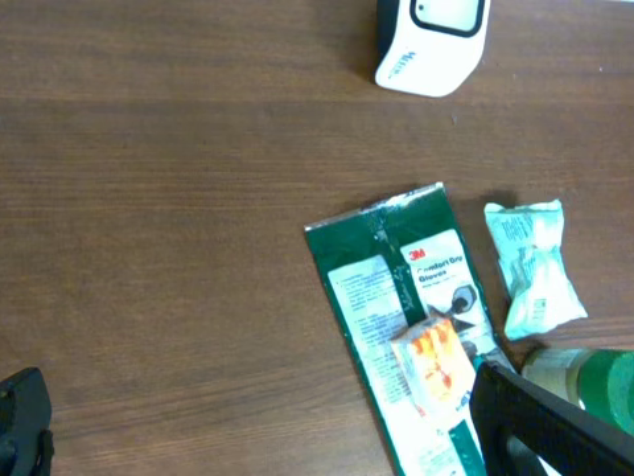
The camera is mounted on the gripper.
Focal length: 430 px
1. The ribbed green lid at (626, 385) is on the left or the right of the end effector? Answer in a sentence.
With respect to the fingers, the ribbed green lid at (626, 385) is located on the right.
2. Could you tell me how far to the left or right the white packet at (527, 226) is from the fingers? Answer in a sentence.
Seen from the wrist camera, the white packet at (527, 226) is offset from the fingertips by 9.3 inches right.
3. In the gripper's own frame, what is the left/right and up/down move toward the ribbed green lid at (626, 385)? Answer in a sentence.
The in-plane displacement from the gripper axis to the ribbed green lid at (626, 385) amounts to 10.7 inches right and 6.5 inches down.
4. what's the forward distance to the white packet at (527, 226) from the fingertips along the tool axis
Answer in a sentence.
In the pointing direction, the distance still to close between the jaws and the white packet at (527, 226) is 10.9 inches.
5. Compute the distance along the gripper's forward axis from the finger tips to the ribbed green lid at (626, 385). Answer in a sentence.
In the pointing direction, the distance still to close between the jaws and the ribbed green lid at (626, 385) is 6.6 inches.
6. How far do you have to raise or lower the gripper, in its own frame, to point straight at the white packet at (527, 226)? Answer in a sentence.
The up/down move of the end effector in its own frame that lines it up with the white packet at (527, 226) is 3.4 inches down.
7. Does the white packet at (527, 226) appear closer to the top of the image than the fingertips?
Yes.
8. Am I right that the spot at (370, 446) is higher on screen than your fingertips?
No.
